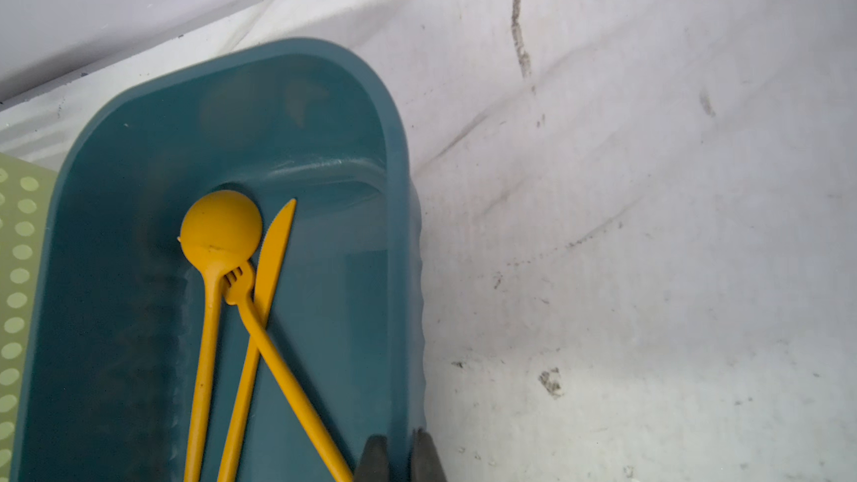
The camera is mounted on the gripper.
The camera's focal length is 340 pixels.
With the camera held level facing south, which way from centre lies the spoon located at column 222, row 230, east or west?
East
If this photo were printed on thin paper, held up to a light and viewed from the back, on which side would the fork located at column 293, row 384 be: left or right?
Right
